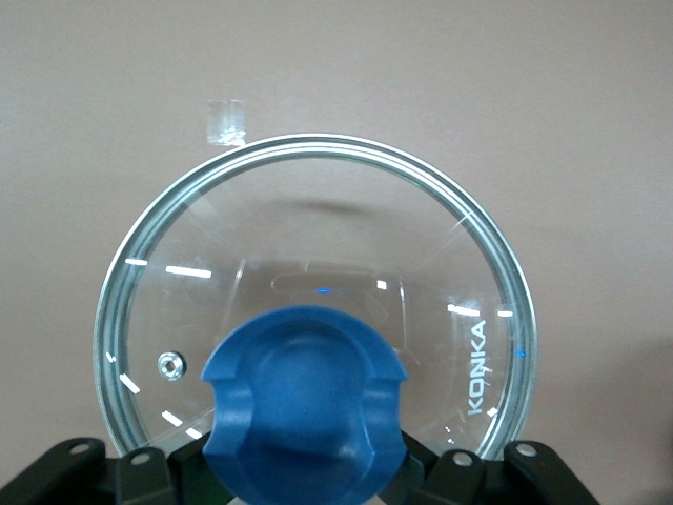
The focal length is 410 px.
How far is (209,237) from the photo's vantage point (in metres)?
0.28

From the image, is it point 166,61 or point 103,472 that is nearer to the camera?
point 103,472

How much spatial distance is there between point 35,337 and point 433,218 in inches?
11.48

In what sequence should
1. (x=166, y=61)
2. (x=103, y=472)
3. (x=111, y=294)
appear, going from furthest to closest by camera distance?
(x=166, y=61)
(x=111, y=294)
(x=103, y=472)

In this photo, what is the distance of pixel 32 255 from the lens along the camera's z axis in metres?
0.28

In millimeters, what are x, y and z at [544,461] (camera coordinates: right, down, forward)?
(49, 49, 97)

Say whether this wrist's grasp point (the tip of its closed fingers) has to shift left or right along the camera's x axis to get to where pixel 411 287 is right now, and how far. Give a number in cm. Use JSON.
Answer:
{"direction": "right", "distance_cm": 6.1}

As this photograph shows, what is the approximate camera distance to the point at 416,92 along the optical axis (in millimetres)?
276

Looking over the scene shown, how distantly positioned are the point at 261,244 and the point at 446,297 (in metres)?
0.13

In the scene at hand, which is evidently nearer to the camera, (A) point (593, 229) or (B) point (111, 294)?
(B) point (111, 294)

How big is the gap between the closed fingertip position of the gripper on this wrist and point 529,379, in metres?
0.09

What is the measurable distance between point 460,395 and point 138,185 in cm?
26.7

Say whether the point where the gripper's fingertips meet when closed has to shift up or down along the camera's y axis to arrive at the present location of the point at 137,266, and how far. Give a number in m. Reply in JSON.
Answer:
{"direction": "up", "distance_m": 0.058}

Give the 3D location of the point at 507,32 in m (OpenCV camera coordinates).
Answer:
(0.113, -0.152, 0.273)

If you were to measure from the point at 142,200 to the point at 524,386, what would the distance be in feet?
0.84

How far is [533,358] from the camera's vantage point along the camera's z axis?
170 mm

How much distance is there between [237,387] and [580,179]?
0.910 feet

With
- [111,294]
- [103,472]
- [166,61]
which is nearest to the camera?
[103,472]

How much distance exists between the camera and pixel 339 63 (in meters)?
0.27

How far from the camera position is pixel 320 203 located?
27.6cm

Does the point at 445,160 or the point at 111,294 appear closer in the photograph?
the point at 111,294

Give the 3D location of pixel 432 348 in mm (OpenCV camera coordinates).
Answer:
(66, 65, 288)

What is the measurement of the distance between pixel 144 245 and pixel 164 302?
130 millimetres

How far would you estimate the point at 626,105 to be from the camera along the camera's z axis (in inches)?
11.04

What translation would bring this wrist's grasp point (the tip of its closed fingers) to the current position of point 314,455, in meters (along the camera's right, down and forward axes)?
(0.004, -0.009, -0.055)

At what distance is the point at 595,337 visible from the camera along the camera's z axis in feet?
0.97

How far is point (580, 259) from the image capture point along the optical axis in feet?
0.95
